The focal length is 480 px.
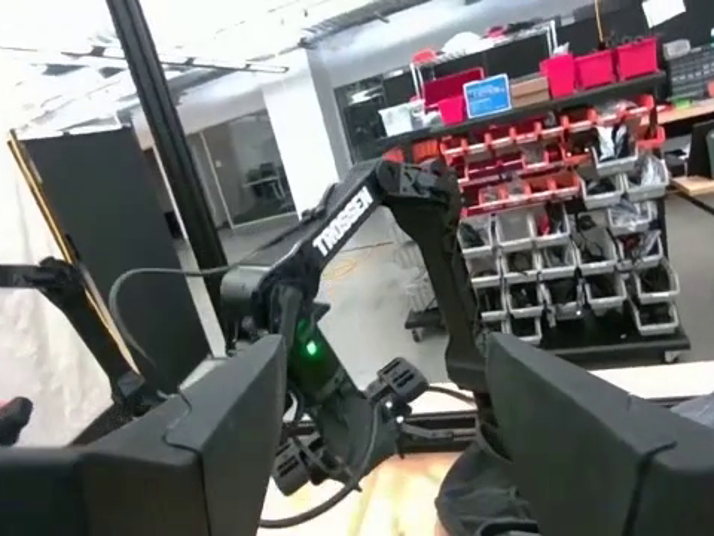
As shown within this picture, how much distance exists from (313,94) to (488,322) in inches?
151.88

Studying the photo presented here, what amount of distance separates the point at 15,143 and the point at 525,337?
8.681 ft

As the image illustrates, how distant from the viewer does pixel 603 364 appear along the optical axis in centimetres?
223.3

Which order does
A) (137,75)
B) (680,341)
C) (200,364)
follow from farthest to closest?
(200,364)
(680,341)
(137,75)

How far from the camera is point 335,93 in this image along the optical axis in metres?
5.40

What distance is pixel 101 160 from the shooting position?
2.69 metres

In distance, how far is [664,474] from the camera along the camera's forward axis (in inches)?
2.18

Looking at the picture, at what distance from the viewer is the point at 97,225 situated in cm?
255.7

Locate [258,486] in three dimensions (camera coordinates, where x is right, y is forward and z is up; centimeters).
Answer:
(-1.7, 8.1, -3.7)

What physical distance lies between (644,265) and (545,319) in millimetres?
495

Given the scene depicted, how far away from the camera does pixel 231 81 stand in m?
5.41

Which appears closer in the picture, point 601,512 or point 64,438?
point 601,512

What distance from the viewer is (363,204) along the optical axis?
0.49 metres

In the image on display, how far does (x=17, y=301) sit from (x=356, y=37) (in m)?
4.34

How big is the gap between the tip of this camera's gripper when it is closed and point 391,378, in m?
0.41

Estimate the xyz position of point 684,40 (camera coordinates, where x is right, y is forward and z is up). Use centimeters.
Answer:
(280.6, 420.0, 194.5)

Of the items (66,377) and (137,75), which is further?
(66,377)

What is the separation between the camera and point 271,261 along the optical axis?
42.7 cm

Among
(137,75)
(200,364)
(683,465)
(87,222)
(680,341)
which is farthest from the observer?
(200,364)

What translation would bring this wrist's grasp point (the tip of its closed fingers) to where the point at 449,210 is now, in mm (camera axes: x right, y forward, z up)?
(103, 460, 86)

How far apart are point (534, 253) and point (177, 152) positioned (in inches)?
76.85

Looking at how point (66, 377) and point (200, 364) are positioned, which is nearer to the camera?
point (66, 377)

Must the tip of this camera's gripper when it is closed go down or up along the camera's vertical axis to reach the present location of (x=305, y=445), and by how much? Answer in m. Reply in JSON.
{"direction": "down", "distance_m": 0.161}

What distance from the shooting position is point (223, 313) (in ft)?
1.41

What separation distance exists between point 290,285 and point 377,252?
15.233ft

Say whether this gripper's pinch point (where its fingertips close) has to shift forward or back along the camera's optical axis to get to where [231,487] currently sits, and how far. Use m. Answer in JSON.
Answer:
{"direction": "back", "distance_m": 0.041}

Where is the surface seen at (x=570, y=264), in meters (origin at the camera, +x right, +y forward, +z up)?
(0.984, 2.254, 0.017)
